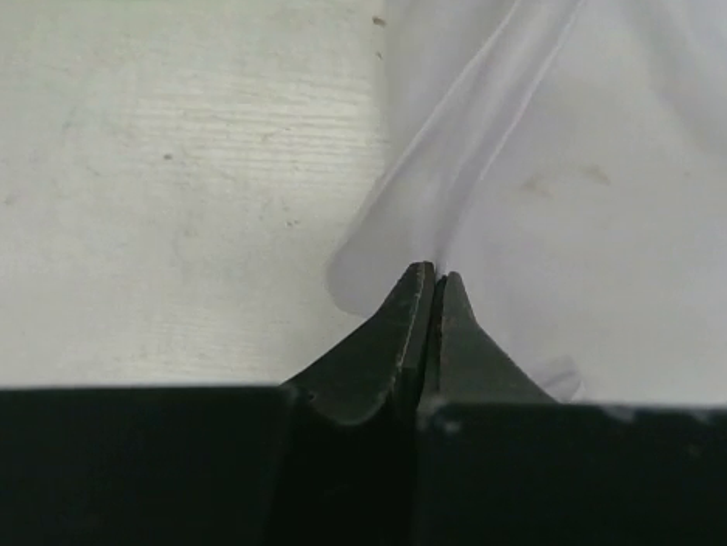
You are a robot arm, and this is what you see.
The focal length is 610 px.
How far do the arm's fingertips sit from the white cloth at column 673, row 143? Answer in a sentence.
The separation between the fingertips and the white cloth at column 673, row 143 measures 0.219 meters.

